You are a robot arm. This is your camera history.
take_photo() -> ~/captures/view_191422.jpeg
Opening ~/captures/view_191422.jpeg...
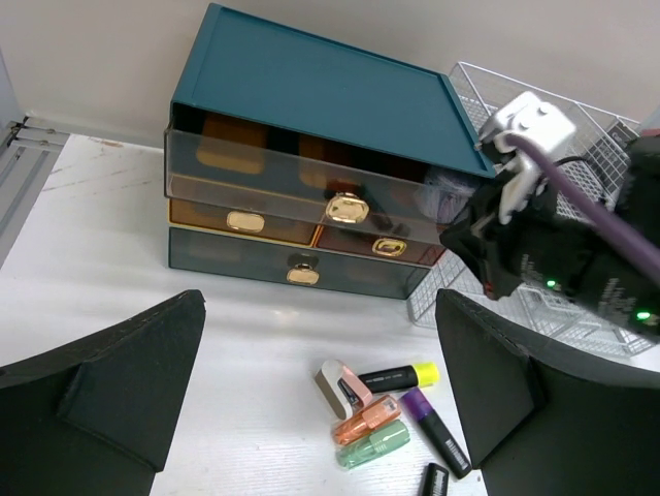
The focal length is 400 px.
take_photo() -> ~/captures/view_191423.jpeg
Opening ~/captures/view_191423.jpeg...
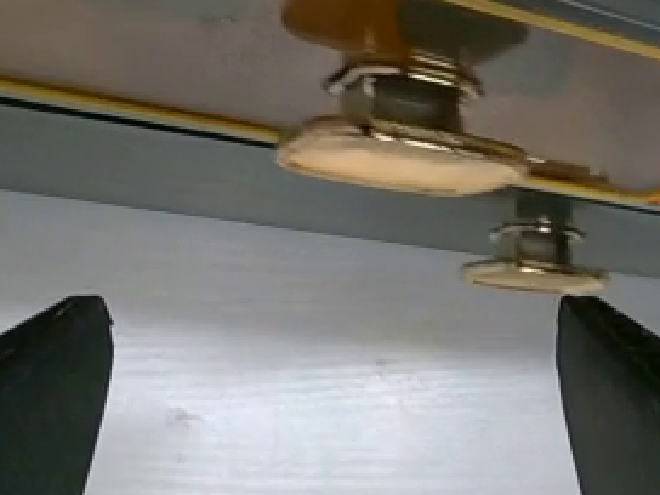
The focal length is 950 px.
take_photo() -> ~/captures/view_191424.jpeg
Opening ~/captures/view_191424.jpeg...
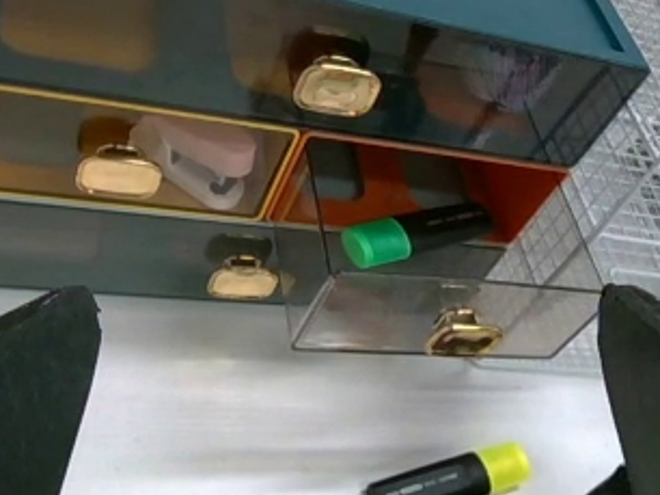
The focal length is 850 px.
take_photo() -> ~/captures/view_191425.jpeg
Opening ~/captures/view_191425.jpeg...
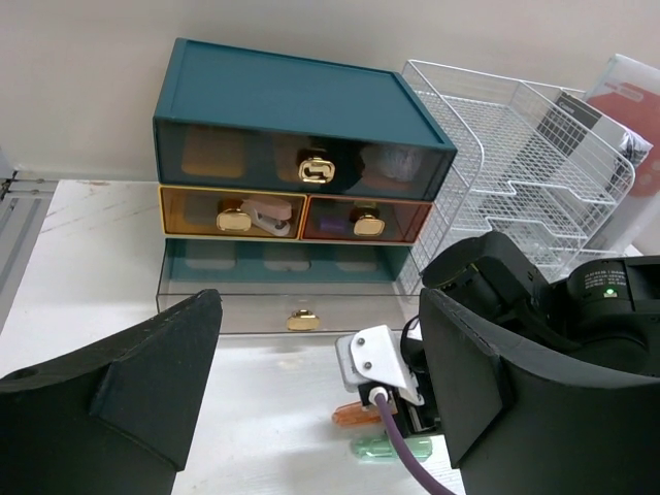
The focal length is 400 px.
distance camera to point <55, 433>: 6 centimeters
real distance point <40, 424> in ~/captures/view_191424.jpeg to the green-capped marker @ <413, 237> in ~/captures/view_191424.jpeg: 36 centimeters
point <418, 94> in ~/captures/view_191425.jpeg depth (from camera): 64 centimeters
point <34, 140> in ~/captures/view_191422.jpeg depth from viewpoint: 59 centimeters
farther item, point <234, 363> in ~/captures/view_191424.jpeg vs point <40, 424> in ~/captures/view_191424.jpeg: point <234, 363> in ~/captures/view_191424.jpeg
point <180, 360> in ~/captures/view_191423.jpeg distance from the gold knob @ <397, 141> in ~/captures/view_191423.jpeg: 13 centimeters
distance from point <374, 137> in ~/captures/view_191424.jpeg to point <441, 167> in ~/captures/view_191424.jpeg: 13 centimeters
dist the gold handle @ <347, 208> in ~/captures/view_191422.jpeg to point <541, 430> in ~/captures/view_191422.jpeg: 35 centimeters
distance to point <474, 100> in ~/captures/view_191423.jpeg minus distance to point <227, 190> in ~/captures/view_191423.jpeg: -7 centimeters
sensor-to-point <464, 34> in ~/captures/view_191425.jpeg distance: 65 centimeters
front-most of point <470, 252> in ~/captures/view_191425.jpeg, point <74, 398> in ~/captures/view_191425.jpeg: point <74, 398> in ~/captures/view_191425.jpeg
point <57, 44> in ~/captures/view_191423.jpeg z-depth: 14 centimeters
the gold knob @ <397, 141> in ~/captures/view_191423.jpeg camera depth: 14 centimeters
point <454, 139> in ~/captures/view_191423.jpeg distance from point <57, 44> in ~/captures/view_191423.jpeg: 6 centimeters
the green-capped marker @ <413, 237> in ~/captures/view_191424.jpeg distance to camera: 48 centimeters
